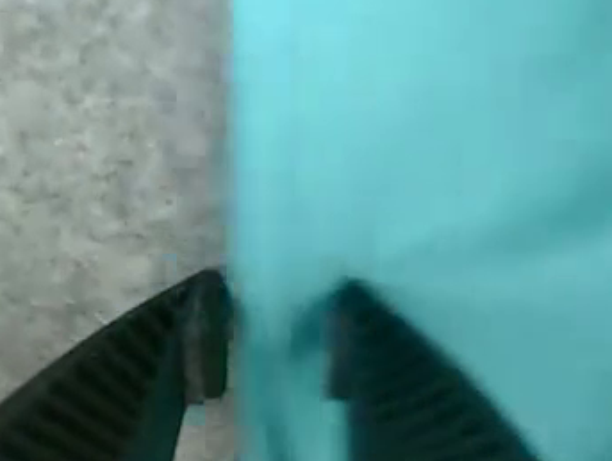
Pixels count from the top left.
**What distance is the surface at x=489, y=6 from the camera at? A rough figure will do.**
The surface at x=489, y=6 sits about 12 centimeters away.

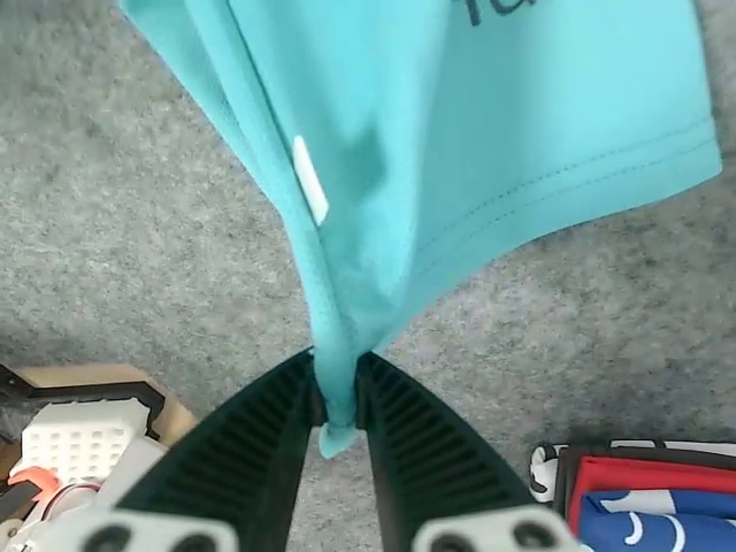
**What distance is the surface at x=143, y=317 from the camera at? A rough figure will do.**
The surface at x=143, y=317 sits about 22 centimeters away.

